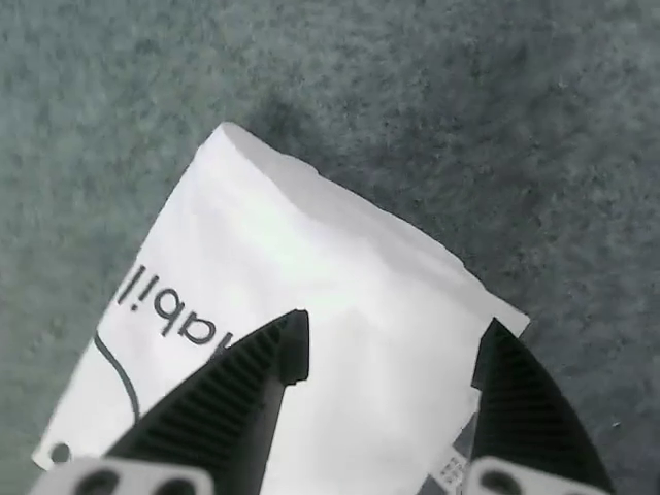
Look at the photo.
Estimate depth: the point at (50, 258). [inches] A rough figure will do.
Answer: 8in.
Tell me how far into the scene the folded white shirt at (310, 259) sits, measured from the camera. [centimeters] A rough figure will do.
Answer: 19cm.
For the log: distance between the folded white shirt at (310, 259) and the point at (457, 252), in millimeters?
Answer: 62mm.
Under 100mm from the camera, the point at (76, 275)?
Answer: No.
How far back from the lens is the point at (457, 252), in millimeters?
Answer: 196mm.
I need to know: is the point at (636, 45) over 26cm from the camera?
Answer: No.
